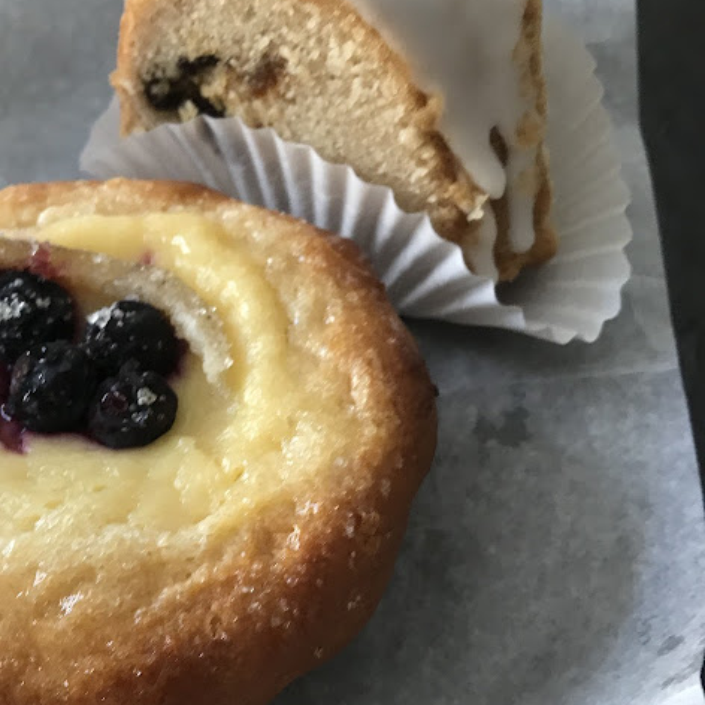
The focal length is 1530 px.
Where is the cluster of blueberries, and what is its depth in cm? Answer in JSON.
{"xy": [79, 363], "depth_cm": 23.1}
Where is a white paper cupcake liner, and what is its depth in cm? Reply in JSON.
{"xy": [412, 236], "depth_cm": 27.5}
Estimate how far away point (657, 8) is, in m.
0.338
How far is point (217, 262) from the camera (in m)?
0.246
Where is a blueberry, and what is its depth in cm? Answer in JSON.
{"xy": [23, 314], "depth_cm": 23.6}
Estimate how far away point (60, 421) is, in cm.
23.1
